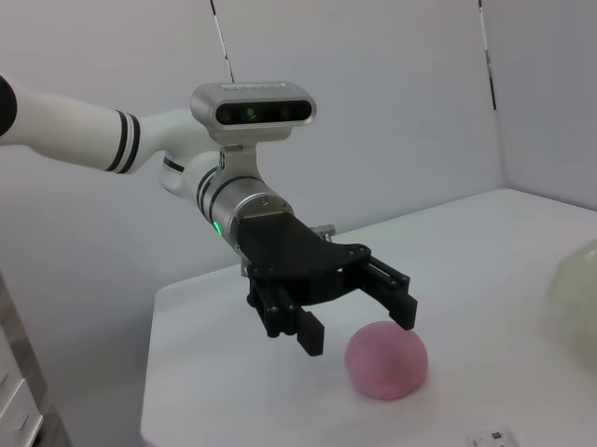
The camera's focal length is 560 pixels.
1. Find the true width of the pink peach.
Close to 6.8 centimeters.
2. Estimate the camera's range to the pink peach.
The pink peach sits about 44.8 centimeters away.
